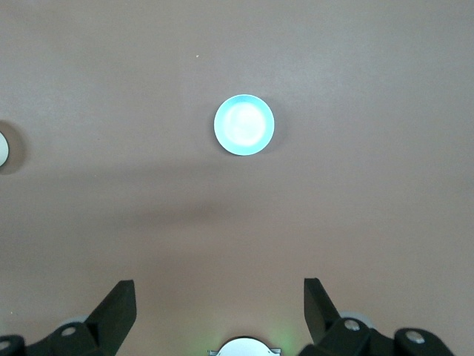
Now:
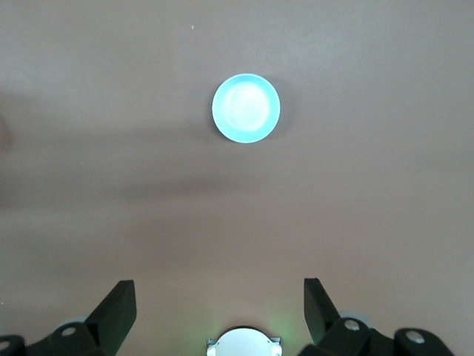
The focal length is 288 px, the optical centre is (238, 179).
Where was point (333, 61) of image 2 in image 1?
[321, 84]
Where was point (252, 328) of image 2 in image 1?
[252, 338]
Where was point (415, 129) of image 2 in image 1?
[398, 142]
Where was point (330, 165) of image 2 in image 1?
[322, 176]
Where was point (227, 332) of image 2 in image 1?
[227, 343]
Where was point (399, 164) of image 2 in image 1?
[385, 174]
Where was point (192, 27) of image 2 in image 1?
[197, 55]
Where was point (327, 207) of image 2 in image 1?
[321, 216]
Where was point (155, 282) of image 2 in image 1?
[158, 291]
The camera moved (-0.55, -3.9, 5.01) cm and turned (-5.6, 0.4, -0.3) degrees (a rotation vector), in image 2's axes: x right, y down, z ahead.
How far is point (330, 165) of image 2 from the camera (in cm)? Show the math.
Match in image 1: (322, 176)
Lens distortion: small
Without the rotation = (322, 176) rotated by (5.6, -0.4, 0.3) degrees = (320, 148)
Disparity in y = 148 - 165 = -17 px
Pixels from centre = 148 - 179 = -31 px
Depth = (focal length × move down - pixels from centre × move ahead) / disparity = (288 × (-3.9) - (-31) × 5.01) / (-17) = (-1123.2 - (-155.31)) / (-17) = -967.89 / (-17) = 56.9 cm
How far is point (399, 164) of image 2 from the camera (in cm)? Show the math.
Match in image 1: (385, 174)
Lens distortion: small
Without the rotation = (385, 174) rotated by (5.6, -0.4, 0.3) degrees = (383, 147)
Disparity in y = 147 - 164 = -17 px
Pixels from centre = 147 - 179 = -32 px
Depth = (focal length × move down - pixels from centre × move ahead) / disparity = (288 × (-3.9) - (-32) × 5.01) / (-17) = (-1123.2 - (-160.32)) / (-17) = -962.88 / (-17) = 56.6 cm
